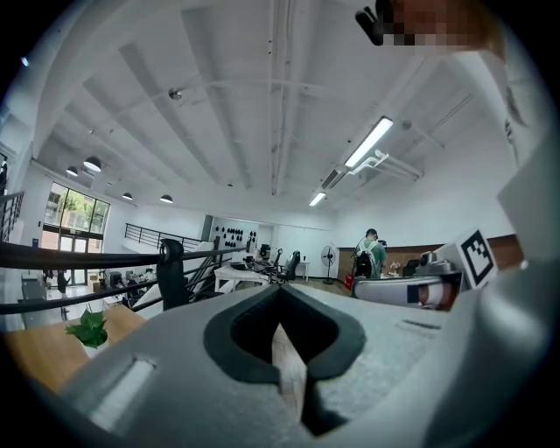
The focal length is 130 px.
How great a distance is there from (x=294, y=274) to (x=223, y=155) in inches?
165.90

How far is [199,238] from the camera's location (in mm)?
5197

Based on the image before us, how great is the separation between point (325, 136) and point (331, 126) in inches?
11.56

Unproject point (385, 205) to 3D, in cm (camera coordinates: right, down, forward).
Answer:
(295.2, -44.3, 309.7)

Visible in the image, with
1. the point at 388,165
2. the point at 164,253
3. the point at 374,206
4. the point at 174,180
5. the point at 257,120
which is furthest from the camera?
the point at 174,180

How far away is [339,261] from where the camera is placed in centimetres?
505.8

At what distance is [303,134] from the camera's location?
2441 mm

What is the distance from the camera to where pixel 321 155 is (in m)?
2.970

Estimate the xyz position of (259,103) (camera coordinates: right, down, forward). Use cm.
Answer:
(-35.9, -214.5, 193.6)

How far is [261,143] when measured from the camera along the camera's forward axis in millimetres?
3057

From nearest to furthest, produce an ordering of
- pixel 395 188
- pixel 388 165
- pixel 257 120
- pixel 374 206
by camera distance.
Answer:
pixel 388 165
pixel 257 120
pixel 395 188
pixel 374 206

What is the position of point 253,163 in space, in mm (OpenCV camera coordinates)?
(-822, -1845, 3977)

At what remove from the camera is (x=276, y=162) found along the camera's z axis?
3.432m

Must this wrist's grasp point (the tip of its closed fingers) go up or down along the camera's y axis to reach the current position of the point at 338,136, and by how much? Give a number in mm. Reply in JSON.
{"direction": "up", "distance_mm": 1765}

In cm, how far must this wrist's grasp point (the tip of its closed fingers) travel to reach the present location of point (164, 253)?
108.7

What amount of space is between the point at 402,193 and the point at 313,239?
3.674m

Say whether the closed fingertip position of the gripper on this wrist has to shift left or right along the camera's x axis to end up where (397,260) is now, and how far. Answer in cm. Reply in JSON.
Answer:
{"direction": "right", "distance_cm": 278.2}

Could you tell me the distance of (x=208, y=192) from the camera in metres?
5.486

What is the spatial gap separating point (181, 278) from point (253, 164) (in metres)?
3.832

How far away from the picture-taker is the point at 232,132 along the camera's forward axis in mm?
2748

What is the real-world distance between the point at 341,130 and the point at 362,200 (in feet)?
9.091

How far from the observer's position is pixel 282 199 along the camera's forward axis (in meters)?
5.771

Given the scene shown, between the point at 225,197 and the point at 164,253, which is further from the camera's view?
the point at 225,197

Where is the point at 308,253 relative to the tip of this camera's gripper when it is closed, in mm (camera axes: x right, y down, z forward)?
(1228, 1312, 5330)

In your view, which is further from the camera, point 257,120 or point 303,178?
point 303,178

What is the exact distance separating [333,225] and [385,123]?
475.6cm

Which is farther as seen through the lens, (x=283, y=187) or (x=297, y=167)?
(x=283, y=187)
